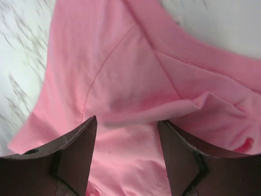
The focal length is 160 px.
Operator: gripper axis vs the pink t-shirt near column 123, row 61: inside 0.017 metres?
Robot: no
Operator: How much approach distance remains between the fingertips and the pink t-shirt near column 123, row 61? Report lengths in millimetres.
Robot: 39 millimetres
